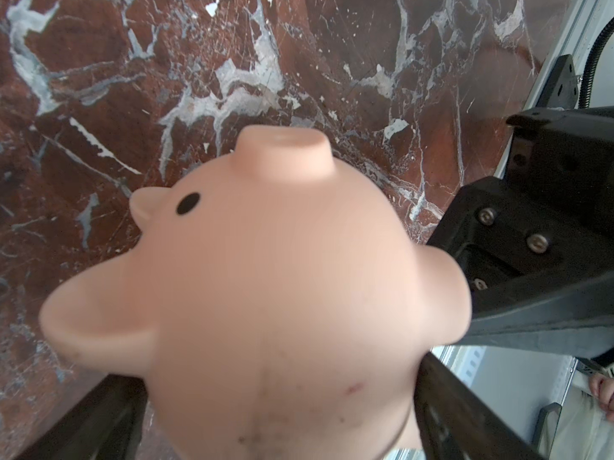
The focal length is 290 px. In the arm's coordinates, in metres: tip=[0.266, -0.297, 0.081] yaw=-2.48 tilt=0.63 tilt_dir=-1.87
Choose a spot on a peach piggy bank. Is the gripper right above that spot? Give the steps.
Peach piggy bank: pixel (275, 307)
Going straight down, the gripper lands at: (280, 365)
Offset right in the image ≈ -0.015 m
Offset up in the image ≈ 0.032 m
Image right, in the arm's axes = (cos(yaw), sin(yaw)) = (cos(-2.48), sin(-2.48)) = (-0.789, -0.614)
Image up, in the arm's axes = (-sin(yaw), cos(yaw)) = (0.614, -0.789)
Move = offset right · image right + offset up · image up = -0.015 · (-0.789, -0.614) + 0.032 · (0.614, -0.789) = (0.031, -0.016) m
Goal = tip + move = (0.266, -0.297) + (0.031, -0.016) = (0.297, -0.313) m
Length of the move = √(0.031² + (-0.016)²) = 0.035 m
Lined up (within 0.02 m)? 0.035 ≥ 0.02, so no
